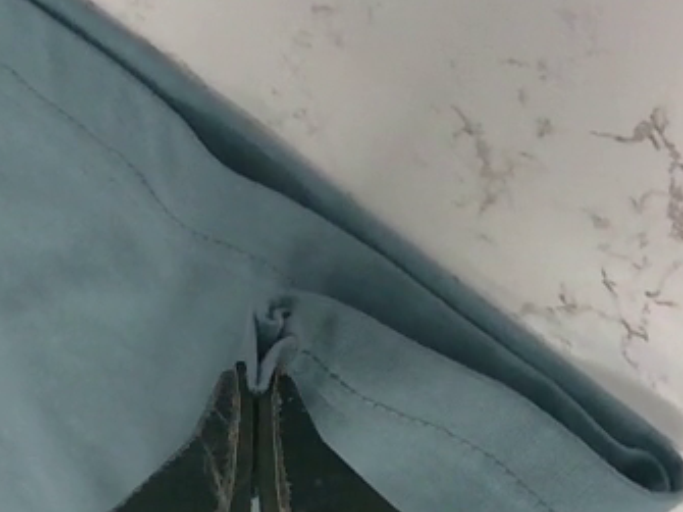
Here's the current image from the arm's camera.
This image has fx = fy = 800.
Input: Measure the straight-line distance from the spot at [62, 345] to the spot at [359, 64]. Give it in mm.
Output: 103 mm
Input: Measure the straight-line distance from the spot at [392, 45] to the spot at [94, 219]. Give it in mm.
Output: 77 mm
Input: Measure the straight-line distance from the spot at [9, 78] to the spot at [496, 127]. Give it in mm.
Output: 102 mm
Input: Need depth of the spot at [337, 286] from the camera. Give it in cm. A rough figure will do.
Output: 16 cm
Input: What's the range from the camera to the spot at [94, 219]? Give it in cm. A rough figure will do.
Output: 17 cm
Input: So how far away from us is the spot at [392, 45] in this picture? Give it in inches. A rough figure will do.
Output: 6 in
